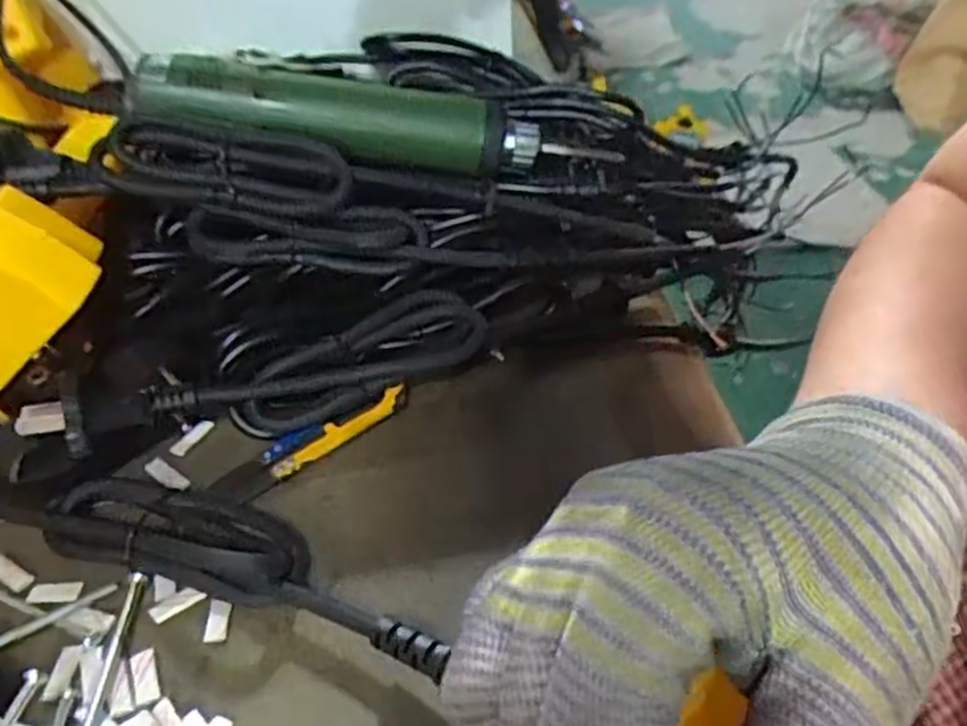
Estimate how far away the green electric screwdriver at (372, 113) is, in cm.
41.2
